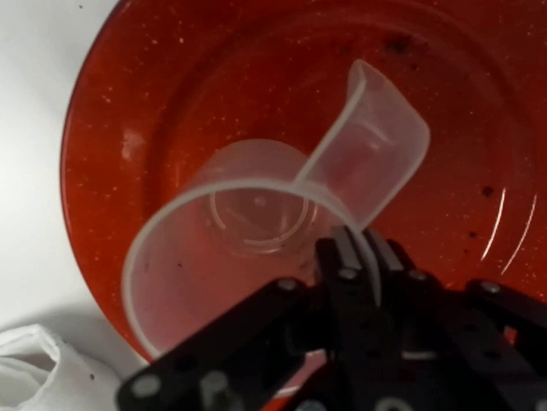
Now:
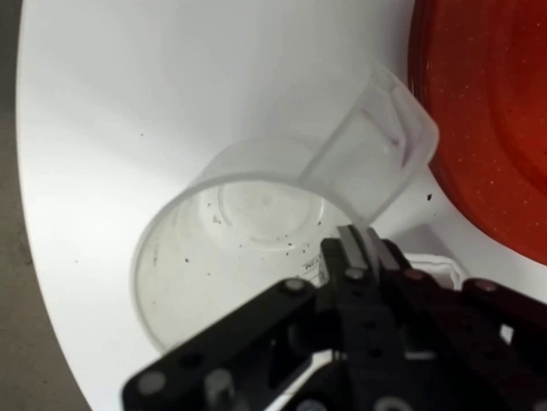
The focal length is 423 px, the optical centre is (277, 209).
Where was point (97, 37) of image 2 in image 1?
out of view
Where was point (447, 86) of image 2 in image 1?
[89, 183]
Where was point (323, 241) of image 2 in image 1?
moved
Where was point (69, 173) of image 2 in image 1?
out of view
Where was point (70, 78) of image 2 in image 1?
out of view
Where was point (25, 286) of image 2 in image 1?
out of view
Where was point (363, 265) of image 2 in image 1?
on the gripper
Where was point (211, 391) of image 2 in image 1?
on the gripper
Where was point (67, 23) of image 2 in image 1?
out of view
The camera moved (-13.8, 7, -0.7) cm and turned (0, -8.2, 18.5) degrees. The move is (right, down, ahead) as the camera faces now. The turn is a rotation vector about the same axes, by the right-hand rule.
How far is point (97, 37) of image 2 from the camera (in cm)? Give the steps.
In image 1: out of view, so can't triangulate
Depth ≈ 22.8 cm
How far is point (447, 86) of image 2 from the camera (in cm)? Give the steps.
In image 1: (89, 183)
Lens distortion: small
Corrected for the turn = (89, 183) rotated by (0, 8.2, -18.5) degrees = (158, 233)
Shift in x = 158 - 447 = -289 px
Pixels from centre = 158 - 277 = -119 px
Depth = (focal length · move right - pixels from centre · move ahead) / shift = (423 · (-13.8) - (-119) · (-0.7)) / (-289) = (-5837.4 - 83.3) / (-289) = -5920.7 / (-289) = 20.5 cm
